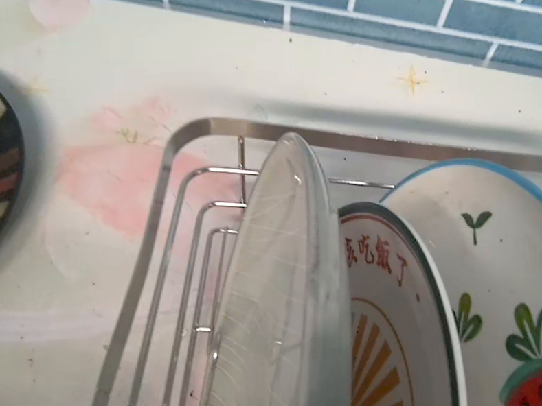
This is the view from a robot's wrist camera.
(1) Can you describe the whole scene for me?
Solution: Several dishes stand upright in a rack on a pale surface with a pink floral pattern. One dish is clear, and others are white with colourful painted designs. A blue brick-like pattern with white lines runs along the top edge.
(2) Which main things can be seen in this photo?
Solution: Dish rack, decorated plates, clear dish, blue tiles
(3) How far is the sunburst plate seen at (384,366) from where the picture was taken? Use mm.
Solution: 182 millimetres
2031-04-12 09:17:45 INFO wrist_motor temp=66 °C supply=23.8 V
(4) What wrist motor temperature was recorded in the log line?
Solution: The wrist motor temperature was 66 °C.
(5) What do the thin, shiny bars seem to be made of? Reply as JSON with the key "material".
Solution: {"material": "metal"}
